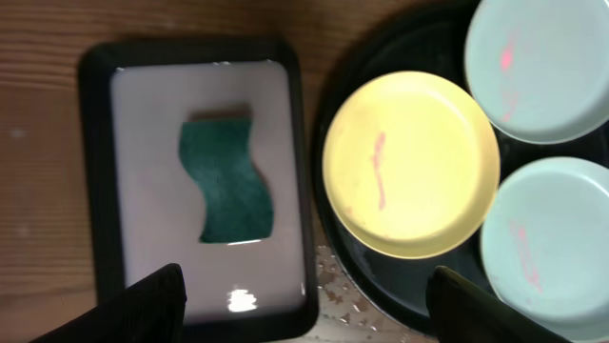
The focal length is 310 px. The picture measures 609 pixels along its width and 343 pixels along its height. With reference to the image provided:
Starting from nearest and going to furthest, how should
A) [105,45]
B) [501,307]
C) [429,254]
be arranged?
[501,307] < [105,45] < [429,254]

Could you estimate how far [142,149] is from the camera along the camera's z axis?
29.3 centimetres

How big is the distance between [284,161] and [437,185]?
163mm

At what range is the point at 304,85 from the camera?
0.316 meters

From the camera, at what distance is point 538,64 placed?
0.331 meters

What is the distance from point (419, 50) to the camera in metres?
0.327

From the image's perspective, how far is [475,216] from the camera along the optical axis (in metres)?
0.318

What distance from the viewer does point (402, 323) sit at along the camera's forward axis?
313 mm

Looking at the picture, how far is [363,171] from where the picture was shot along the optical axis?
12.50 inches

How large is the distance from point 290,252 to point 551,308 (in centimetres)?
29.4

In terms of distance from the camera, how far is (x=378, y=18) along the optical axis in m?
0.327

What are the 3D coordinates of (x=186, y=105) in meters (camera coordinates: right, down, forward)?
(-0.116, -0.065, 0.298)

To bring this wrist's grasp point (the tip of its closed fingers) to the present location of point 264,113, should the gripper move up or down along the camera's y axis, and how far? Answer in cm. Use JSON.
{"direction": "up", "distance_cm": 9.2}

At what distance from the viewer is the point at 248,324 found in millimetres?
300

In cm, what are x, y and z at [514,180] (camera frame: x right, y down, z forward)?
(22.5, 0.9, 33.2)

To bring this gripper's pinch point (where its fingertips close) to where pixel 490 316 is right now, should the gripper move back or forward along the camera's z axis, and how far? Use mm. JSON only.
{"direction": "back", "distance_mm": 30}

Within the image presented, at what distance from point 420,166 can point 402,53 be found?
120mm

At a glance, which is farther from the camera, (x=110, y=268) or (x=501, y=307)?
(x=110, y=268)

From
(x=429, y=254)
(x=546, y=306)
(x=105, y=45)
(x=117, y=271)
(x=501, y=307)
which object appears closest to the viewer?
(x=501, y=307)

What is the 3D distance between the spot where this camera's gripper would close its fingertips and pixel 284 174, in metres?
0.217

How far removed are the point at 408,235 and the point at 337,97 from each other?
0.161 meters

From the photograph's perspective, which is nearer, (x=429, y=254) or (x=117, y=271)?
(x=117, y=271)

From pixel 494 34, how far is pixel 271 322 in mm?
370

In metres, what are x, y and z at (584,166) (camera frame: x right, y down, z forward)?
(0.297, -0.007, 0.327)

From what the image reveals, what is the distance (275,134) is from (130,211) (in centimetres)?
15.6

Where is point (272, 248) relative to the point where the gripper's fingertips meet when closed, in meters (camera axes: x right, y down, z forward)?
(-0.033, 0.041, 0.211)
